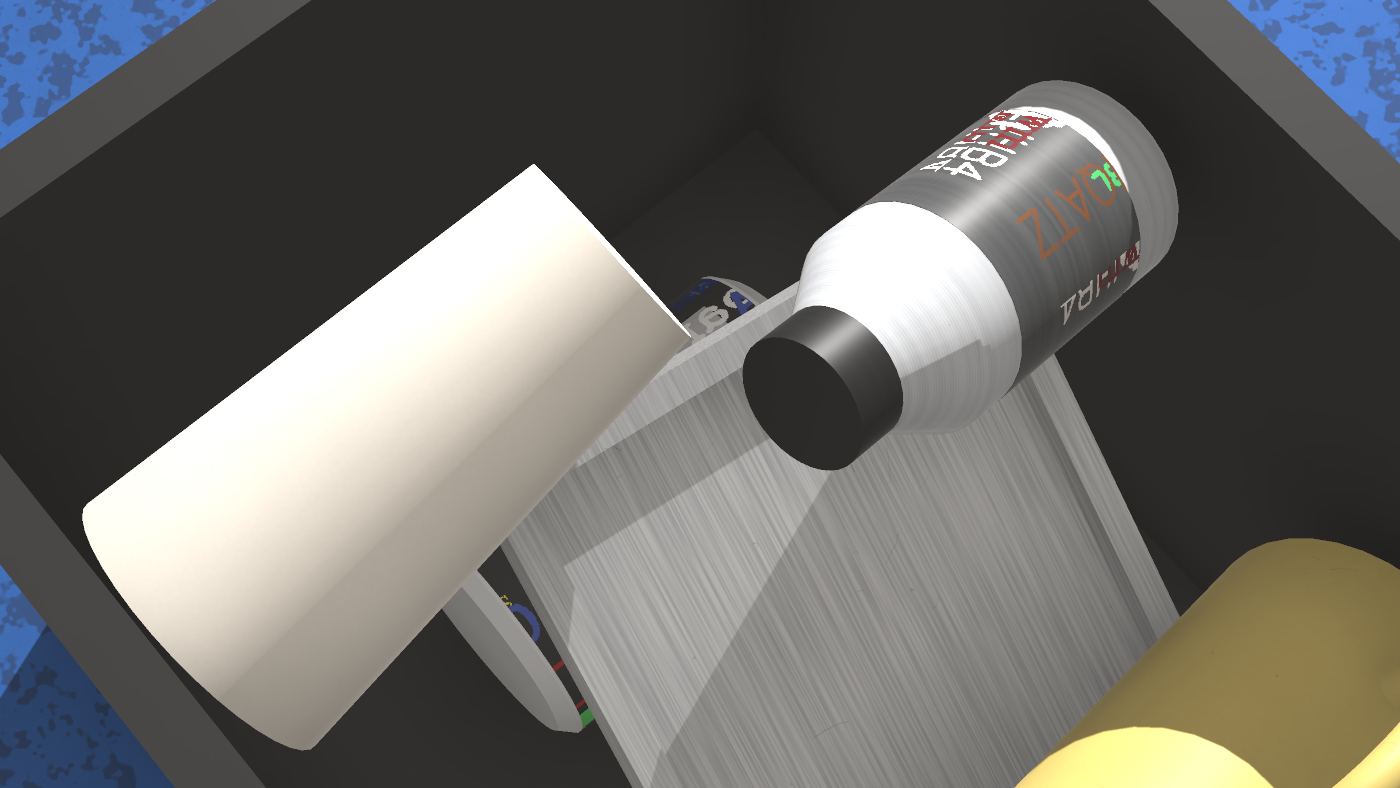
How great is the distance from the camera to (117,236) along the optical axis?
51.5cm

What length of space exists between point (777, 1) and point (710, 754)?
221 mm

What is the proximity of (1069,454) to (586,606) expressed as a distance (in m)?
0.118

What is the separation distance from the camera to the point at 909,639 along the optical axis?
553mm

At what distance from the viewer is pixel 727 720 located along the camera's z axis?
538mm

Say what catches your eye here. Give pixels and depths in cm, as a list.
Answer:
- bottle (964, 275): 47.5 cm

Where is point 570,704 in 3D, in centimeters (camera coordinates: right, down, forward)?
(-3.3, 7.8, 61.3)

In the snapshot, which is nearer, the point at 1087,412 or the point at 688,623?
the point at 688,623

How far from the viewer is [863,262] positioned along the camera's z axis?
0.479m

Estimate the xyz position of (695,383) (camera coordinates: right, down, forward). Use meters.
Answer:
(-0.001, -0.002, 0.523)

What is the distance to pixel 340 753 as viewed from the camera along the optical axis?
0.660 m

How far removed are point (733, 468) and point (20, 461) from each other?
0.166 meters

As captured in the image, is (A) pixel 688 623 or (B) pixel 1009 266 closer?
(B) pixel 1009 266

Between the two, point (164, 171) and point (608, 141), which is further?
point (608, 141)

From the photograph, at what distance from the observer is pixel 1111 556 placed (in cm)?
56.7

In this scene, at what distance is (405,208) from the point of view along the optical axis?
1.978 ft

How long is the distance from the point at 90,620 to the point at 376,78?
151 mm

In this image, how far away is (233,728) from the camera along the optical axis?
66.2 cm
